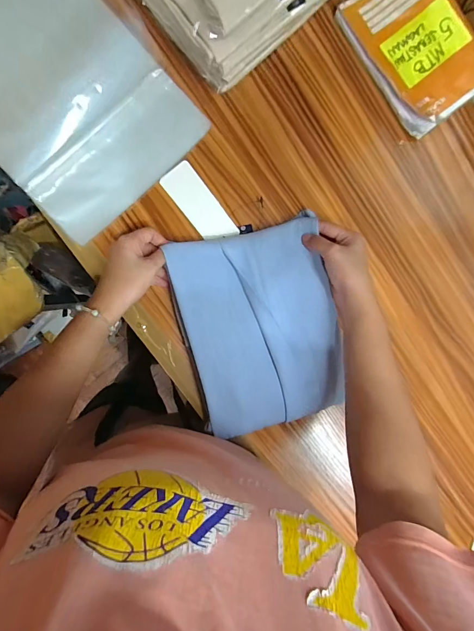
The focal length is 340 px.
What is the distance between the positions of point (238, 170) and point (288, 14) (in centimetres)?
17.5

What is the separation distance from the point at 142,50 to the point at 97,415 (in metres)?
0.509

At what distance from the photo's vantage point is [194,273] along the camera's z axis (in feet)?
1.402

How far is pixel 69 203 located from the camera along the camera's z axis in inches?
17.05

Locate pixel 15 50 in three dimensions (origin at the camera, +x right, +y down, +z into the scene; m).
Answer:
(-0.251, -0.299, 0.380)

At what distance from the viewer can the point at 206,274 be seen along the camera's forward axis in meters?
0.432

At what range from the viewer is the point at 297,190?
1.577 feet

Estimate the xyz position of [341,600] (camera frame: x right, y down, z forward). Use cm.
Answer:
(5.9, 16.2, 19.4)

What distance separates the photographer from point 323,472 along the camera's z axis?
506 mm

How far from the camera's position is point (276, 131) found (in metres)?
0.469

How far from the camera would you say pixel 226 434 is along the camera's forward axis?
444 mm

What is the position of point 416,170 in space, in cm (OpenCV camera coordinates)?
(25.9, -21.0, 50.7)

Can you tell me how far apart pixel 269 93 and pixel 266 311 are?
0.295 meters

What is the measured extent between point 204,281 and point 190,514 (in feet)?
0.902

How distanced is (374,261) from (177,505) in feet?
1.392

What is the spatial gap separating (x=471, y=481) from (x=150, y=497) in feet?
1.850

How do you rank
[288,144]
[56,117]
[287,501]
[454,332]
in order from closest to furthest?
[287,501], [56,117], [288,144], [454,332]

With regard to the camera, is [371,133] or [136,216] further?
[371,133]

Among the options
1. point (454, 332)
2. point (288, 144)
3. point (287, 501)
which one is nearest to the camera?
point (287, 501)

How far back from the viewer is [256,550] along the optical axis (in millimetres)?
208

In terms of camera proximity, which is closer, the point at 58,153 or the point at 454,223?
the point at 58,153

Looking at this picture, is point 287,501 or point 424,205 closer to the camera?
point 287,501

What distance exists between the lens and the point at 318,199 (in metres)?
0.486
